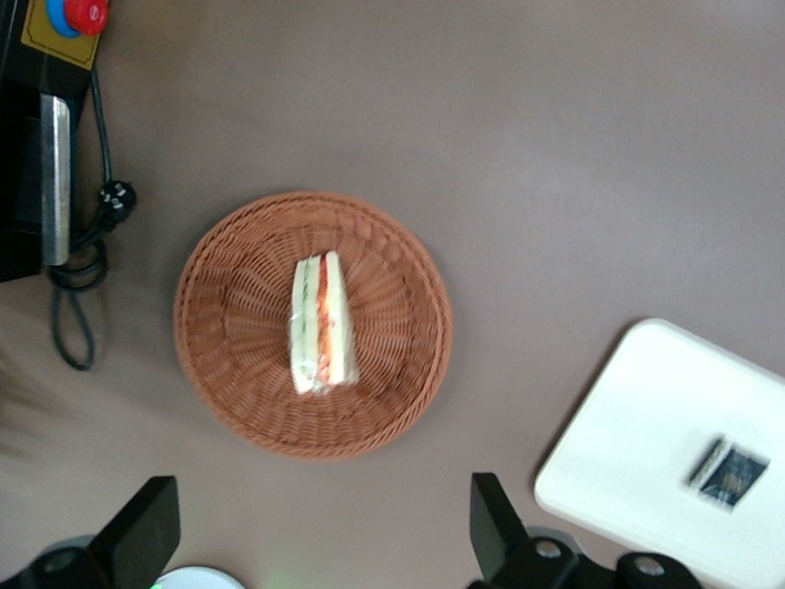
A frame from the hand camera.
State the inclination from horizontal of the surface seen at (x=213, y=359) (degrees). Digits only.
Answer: 51
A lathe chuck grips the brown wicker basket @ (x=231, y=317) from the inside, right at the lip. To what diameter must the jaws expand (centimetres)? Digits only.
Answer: 27.3
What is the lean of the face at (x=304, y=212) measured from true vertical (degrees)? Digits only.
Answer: 31
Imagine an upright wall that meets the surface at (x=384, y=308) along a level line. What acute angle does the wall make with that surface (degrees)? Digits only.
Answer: 88
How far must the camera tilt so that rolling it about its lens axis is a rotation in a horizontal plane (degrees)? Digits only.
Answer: 12
